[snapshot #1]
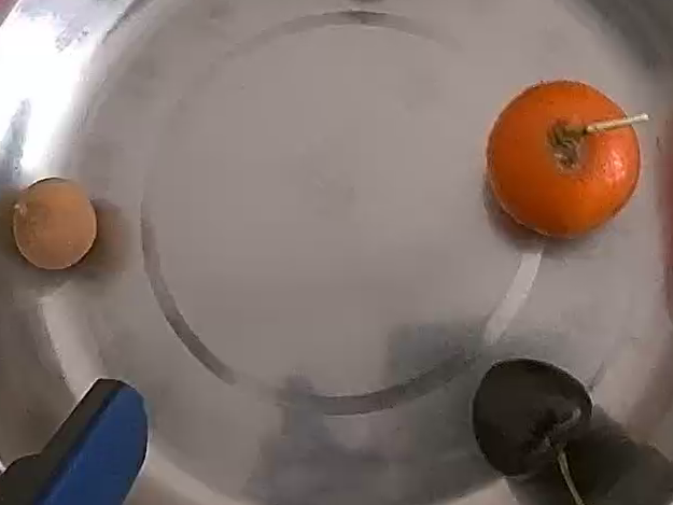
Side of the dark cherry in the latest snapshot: right.
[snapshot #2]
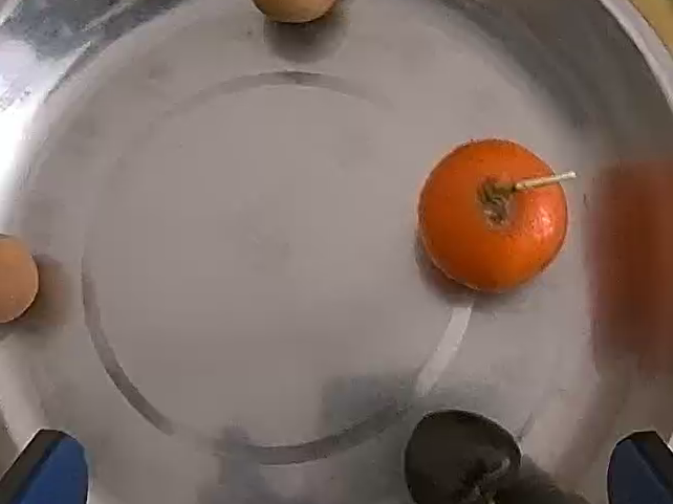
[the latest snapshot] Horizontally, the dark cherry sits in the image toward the right.
